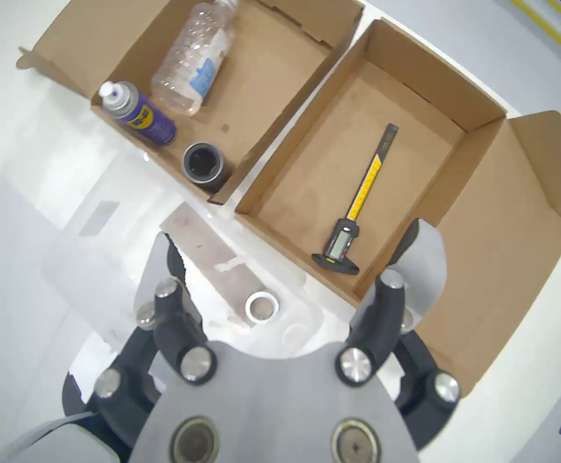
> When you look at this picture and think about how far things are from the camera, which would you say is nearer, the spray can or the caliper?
spray can
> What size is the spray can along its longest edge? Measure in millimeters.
105
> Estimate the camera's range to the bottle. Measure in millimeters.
261
